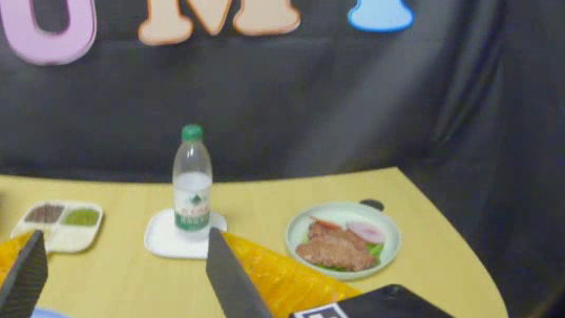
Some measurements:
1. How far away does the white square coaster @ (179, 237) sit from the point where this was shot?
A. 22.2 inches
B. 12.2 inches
A
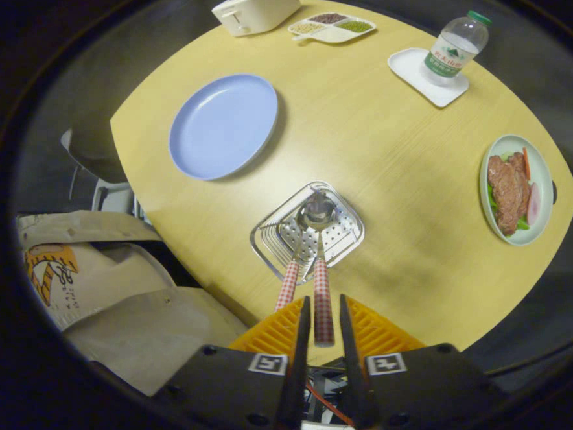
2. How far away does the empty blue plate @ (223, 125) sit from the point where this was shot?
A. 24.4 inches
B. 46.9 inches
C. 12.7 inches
C
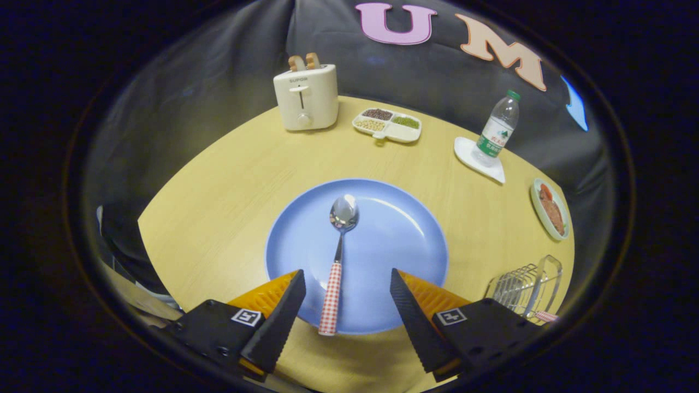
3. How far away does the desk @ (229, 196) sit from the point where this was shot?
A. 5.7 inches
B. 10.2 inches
B
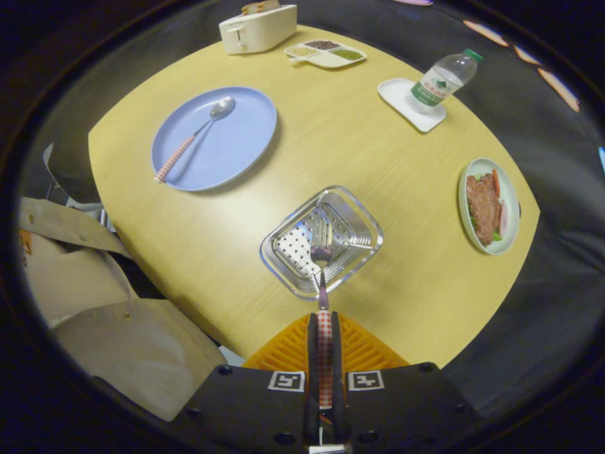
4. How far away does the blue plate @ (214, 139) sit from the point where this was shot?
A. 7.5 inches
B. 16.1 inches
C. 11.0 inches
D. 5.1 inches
C
